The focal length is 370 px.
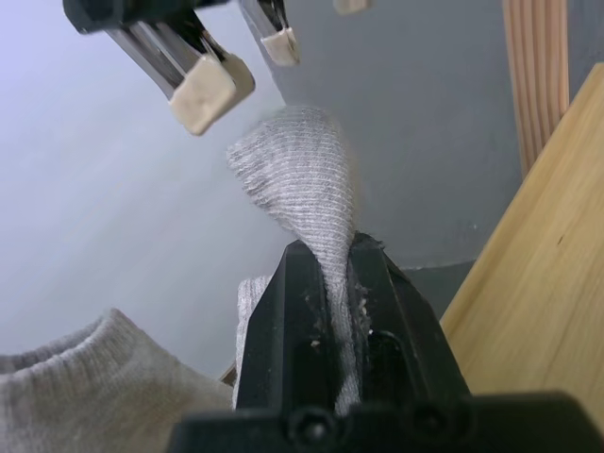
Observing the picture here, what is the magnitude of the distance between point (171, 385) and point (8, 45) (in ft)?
2.38

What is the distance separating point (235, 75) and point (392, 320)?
0.260ft

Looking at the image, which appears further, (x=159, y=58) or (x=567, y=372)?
(x=567, y=372)

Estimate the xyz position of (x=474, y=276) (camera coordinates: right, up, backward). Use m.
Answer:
(0.108, -0.034, -0.238)

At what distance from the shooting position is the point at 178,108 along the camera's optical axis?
10.8 cm

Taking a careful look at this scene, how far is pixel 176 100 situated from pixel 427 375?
3.78 inches

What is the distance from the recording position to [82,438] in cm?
12.2

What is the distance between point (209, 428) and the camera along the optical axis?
0.167 feet

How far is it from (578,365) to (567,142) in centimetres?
20.5

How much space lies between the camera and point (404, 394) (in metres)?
0.06

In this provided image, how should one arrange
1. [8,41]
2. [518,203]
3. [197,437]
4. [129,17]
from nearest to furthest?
[197,437] < [129,17] < [518,203] < [8,41]

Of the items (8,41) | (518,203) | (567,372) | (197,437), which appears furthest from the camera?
(8,41)

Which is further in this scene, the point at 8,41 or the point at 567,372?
the point at 8,41

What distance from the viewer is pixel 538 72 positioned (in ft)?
1.06

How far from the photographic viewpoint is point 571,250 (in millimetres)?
223

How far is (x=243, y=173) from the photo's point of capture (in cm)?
10.0

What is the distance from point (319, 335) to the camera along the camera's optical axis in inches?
2.58

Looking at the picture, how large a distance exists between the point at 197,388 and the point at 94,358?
0.04 m

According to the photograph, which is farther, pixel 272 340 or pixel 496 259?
pixel 496 259

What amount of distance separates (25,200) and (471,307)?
75.9cm

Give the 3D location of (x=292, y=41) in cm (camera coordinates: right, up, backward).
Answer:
(-0.6, 7.5, -15.4)

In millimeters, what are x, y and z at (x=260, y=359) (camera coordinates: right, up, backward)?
(-8, -24, -64)

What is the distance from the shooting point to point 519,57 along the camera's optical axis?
1.061ft
